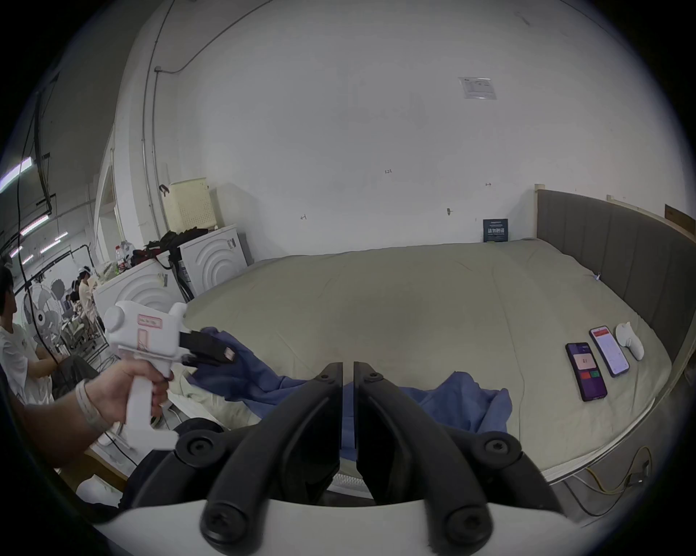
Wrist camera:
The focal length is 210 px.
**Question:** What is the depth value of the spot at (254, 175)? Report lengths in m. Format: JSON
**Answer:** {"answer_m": 1.40}

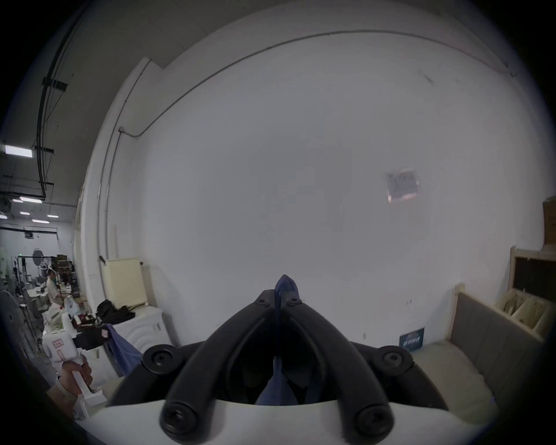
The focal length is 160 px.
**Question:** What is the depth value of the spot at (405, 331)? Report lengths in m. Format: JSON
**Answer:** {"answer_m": 0.63}

